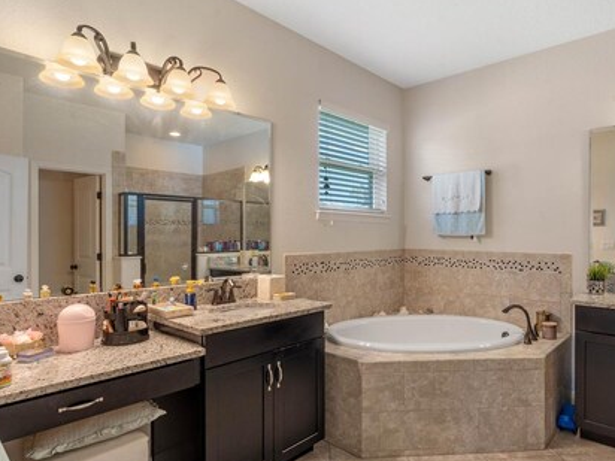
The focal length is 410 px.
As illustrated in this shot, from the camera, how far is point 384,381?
7.76ft

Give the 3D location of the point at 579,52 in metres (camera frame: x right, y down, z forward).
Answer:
(2.04, -1.33, 2.75)

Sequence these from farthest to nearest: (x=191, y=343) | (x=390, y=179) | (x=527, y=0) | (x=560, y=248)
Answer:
1. (x=390, y=179)
2. (x=560, y=248)
3. (x=527, y=0)
4. (x=191, y=343)

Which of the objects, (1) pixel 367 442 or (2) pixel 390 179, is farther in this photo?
(2) pixel 390 179

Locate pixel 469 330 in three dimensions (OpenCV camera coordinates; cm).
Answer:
(136, 83, 321)

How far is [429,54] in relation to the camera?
317 cm

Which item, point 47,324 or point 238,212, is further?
point 238,212

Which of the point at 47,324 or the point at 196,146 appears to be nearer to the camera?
the point at 47,324

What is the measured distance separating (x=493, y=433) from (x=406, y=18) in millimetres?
2720

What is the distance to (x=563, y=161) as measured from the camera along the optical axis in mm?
2835

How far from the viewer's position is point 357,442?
2382mm

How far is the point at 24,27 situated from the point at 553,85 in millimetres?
3259

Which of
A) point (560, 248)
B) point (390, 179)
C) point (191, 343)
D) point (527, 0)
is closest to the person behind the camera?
point (191, 343)

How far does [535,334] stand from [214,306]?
218cm

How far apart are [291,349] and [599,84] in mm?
2818

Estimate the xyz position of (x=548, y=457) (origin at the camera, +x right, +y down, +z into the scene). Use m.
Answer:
(1.42, 1.34, 2.21)

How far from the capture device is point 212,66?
102 inches

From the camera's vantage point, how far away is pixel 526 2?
237cm

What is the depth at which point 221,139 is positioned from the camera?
2626 mm

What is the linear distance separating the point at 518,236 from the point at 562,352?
93 centimetres

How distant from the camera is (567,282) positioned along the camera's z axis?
9.10 feet

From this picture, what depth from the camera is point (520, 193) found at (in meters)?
3.08

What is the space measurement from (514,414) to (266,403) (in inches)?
58.2
